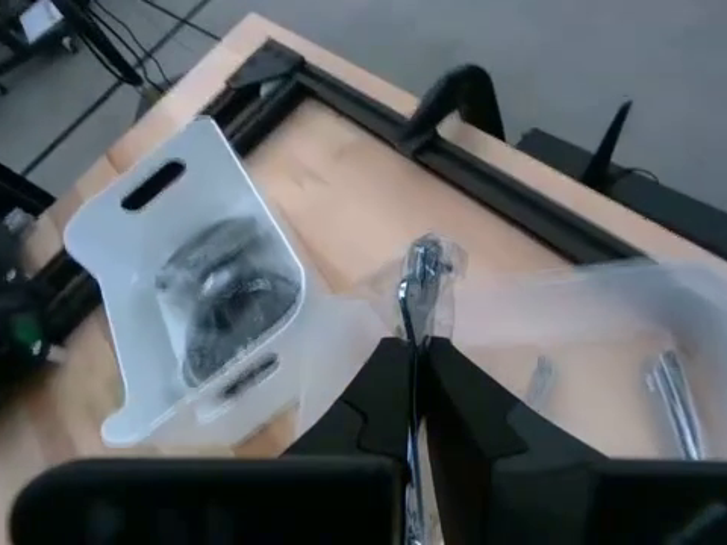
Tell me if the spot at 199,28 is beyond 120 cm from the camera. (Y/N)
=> Y
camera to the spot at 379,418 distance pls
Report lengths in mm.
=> about 69 mm
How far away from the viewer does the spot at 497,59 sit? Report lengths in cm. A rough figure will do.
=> about 147 cm
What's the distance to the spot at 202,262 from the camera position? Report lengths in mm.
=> about 351 mm
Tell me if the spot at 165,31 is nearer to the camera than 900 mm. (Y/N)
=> N
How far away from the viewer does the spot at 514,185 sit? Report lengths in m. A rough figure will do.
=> about 0.29 m
